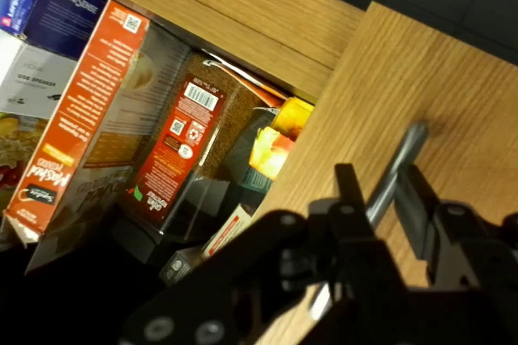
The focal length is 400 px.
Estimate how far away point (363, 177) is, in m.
0.196
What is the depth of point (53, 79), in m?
0.367
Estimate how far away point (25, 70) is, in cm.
33.9
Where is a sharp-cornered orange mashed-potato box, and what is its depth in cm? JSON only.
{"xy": [125, 78], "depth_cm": 34.7}
